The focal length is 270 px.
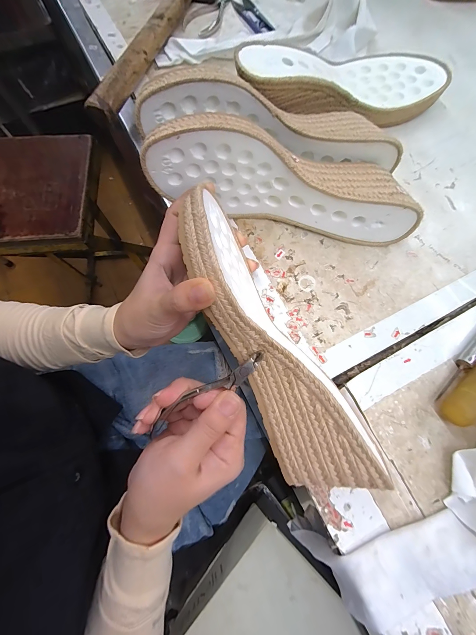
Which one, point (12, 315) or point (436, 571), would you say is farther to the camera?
point (12, 315)

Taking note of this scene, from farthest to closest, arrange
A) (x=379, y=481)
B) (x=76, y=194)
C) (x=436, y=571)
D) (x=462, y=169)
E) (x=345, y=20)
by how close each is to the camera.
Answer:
(x=76, y=194) → (x=345, y=20) → (x=462, y=169) → (x=436, y=571) → (x=379, y=481)

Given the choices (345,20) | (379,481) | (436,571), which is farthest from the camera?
(345,20)

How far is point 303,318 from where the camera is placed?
0.26 meters

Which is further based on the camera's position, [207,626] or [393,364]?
[207,626]

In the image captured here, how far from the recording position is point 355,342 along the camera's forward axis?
0.26 metres

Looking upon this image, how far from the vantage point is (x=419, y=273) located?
0.894 feet

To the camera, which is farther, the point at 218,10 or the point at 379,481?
the point at 218,10

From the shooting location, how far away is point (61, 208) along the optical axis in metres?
0.60

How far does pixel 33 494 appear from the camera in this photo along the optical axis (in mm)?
186

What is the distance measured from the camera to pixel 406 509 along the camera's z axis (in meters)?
0.22

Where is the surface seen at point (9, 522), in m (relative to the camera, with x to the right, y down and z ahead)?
(-0.146, 0.131, 0.170)

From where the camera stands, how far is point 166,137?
0.658 ft

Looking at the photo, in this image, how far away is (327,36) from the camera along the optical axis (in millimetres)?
348

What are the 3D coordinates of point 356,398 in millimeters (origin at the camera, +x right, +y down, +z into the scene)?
(105, 72, 238)

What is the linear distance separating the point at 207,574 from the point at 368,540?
32.6 centimetres

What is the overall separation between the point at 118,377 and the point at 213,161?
0.914ft

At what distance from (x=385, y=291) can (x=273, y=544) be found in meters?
0.39

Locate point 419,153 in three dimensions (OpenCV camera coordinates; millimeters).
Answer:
(215, -193, 315)

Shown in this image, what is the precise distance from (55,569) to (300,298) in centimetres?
28.0

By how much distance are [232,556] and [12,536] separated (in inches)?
13.38

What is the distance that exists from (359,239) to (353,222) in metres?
0.03

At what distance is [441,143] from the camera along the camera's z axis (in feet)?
1.05
